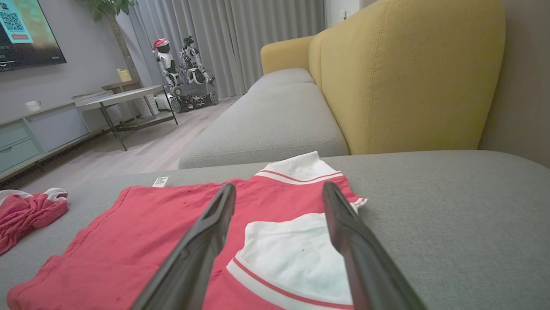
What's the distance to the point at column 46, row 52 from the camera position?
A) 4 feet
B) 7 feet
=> B
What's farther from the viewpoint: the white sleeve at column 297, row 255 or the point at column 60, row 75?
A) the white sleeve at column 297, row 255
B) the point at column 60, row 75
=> B
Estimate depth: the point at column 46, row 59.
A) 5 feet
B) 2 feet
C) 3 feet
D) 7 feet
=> D
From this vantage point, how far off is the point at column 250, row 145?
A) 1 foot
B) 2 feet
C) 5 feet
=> B
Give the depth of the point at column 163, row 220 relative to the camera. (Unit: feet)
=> 1 foot
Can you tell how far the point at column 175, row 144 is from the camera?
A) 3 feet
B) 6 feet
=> B
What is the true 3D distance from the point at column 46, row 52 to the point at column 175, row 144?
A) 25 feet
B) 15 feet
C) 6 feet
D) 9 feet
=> C
